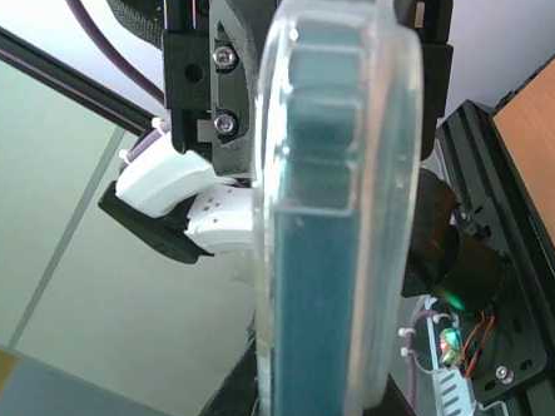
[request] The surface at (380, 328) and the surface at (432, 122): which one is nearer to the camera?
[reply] surface at (380, 328)
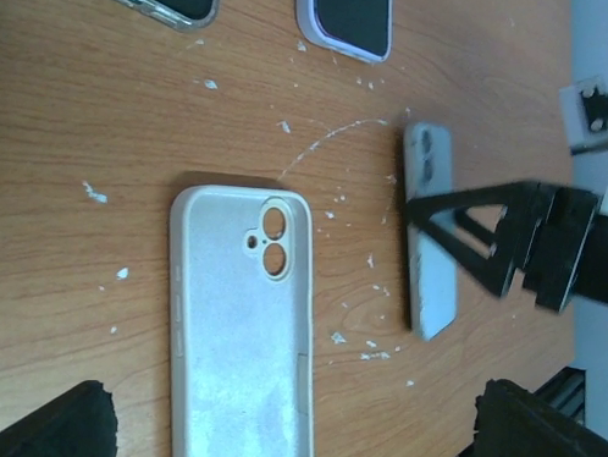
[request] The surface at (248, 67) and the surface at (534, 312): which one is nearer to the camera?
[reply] surface at (248, 67)
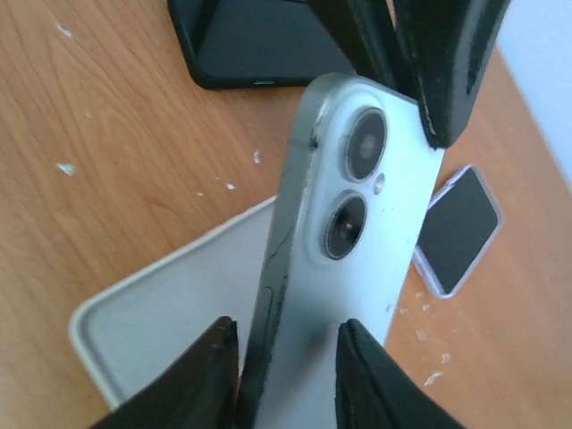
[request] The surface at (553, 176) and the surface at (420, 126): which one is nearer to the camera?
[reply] surface at (420, 126)
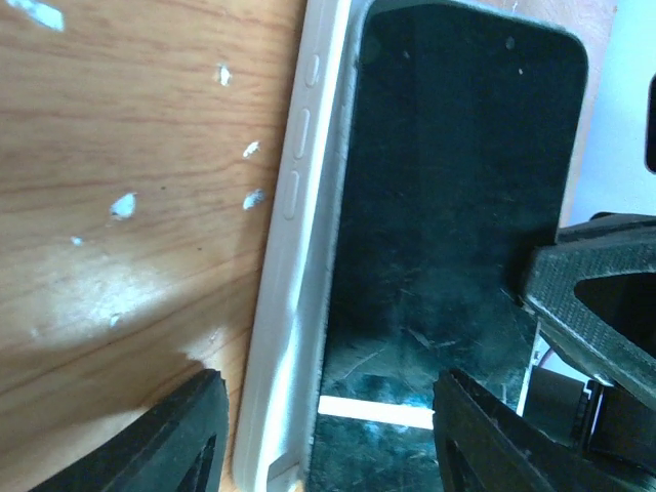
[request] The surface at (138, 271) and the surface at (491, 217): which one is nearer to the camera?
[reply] surface at (138, 271)
